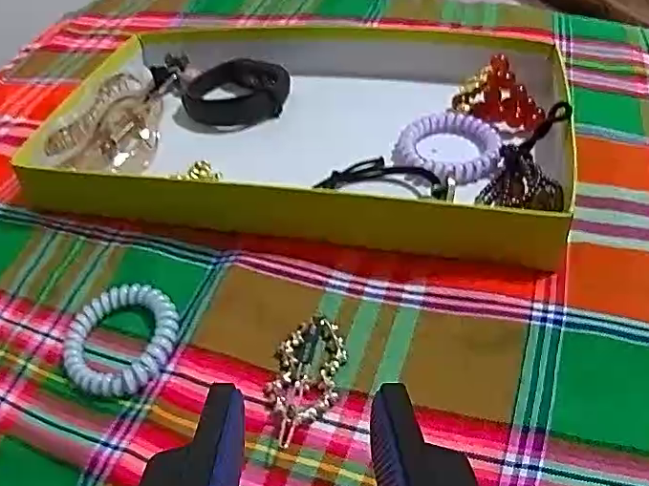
the gold hair clip at pixel [308, 369] real width:
40 millimeters
the gold hair clip at pixel [308, 369] range from camera:
217 millimeters
